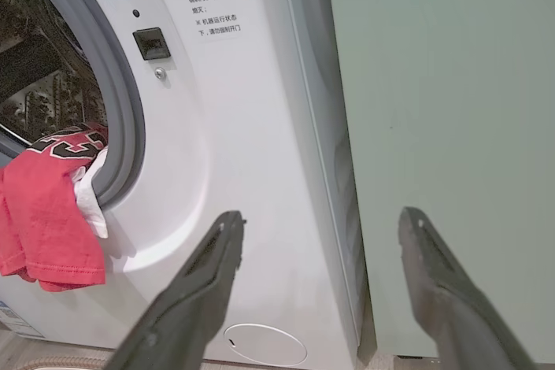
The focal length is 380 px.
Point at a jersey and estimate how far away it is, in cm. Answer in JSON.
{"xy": [46, 220], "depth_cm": 39.6}
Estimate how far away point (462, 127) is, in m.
0.263
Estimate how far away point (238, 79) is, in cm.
26.5
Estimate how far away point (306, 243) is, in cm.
35.7
